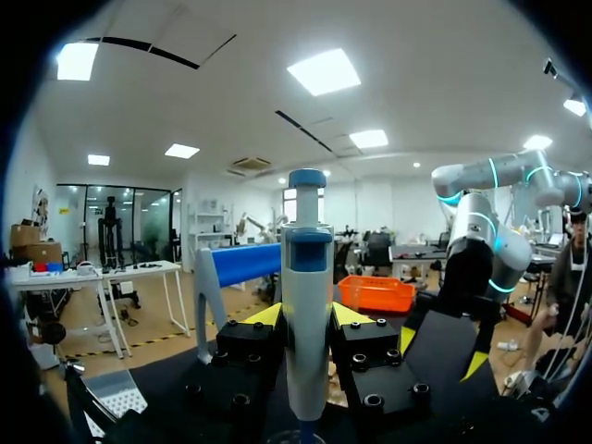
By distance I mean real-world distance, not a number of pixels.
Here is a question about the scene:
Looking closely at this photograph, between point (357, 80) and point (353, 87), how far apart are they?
0.22 metres

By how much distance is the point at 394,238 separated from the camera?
4.70m

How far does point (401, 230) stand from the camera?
4.93 metres

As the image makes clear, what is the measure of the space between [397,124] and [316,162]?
7.197ft

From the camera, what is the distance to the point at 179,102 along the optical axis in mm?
1648

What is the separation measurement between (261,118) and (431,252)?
287.0 centimetres

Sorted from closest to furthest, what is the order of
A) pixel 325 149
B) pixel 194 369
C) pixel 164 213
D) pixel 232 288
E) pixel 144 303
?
1. pixel 194 369
2. pixel 144 303
3. pixel 232 288
4. pixel 325 149
5. pixel 164 213

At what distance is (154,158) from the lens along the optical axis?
3.04 meters

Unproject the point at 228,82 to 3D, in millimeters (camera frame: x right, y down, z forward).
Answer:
(-838, -1620, 1555)

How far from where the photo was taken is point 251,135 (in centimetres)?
291.2

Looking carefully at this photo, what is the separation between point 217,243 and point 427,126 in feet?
17.04

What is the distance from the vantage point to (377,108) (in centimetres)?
214.2

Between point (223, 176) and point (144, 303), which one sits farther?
point (223, 176)

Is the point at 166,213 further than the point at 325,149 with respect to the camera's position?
Yes

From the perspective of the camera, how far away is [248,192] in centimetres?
577.7

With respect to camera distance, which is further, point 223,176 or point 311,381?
point 223,176

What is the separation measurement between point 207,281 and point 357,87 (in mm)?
2375

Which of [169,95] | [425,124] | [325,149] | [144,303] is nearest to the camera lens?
[169,95]

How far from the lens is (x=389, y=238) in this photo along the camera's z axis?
351.4 centimetres

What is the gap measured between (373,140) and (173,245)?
19.124 ft

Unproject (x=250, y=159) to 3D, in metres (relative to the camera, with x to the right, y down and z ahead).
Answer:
(-1.229, -1.590, 4.000)

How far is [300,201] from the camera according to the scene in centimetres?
8.8

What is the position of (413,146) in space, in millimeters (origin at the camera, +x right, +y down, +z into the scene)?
(2109, -1685, 3210)
